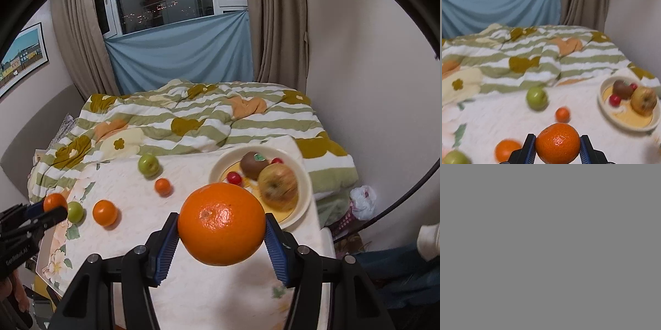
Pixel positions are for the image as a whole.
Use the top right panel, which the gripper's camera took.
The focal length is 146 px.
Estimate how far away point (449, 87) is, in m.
0.597
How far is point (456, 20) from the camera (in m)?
1.048
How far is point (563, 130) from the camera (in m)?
0.106
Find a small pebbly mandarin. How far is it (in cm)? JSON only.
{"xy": [557, 144], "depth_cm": 9.9}
